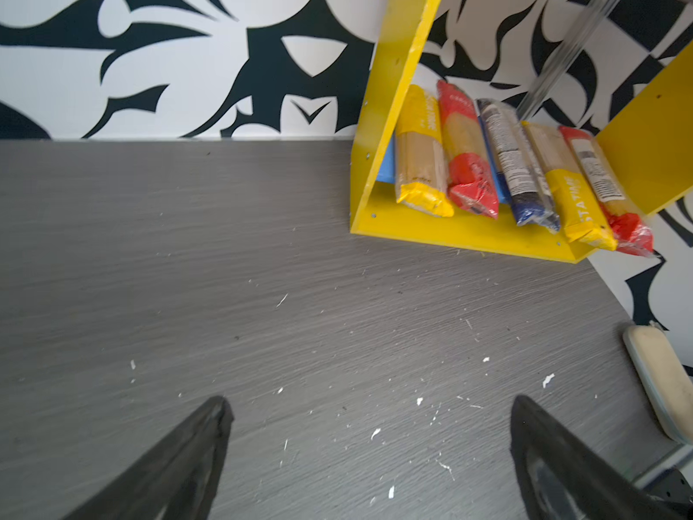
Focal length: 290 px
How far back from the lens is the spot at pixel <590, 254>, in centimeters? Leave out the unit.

57.3

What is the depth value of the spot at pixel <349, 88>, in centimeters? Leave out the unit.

59.8

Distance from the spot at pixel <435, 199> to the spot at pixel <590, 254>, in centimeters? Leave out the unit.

45.3

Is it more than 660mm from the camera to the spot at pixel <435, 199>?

no

